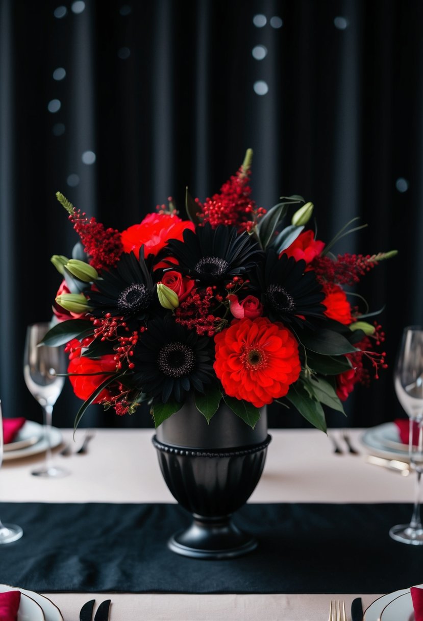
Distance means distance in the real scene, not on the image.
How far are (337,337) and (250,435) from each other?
0.18 metres

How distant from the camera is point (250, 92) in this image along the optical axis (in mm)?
2506

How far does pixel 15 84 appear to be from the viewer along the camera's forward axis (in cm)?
242

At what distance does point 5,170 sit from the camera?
2.43 m

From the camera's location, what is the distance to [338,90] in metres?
2.54

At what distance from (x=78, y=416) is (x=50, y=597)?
22 centimetres

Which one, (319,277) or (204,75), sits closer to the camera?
(319,277)

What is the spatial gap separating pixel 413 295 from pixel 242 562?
200 centimetres

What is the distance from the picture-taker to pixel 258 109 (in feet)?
8.22

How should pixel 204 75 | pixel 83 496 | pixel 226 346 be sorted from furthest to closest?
pixel 204 75 > pixel 83 496 > pixel 226 346

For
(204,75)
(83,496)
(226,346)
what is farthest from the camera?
(204,75)

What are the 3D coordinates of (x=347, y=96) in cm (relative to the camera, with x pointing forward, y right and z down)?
(253, 54, -86)

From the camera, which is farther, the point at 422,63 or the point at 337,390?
the point at 422,63

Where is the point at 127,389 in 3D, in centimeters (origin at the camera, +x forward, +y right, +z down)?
(82, -11, 10)

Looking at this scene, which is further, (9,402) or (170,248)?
(9,402)

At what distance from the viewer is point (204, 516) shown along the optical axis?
91 centimetres

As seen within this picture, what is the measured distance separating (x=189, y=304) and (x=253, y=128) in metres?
1.89

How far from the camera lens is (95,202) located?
97.1 inches

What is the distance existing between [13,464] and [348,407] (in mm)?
1700

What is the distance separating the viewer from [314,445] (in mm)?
1380

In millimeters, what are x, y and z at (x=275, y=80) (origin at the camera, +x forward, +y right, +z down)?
(2459, 250, -894)

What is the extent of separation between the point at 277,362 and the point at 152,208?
72.7 inches

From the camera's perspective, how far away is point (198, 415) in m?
0.85
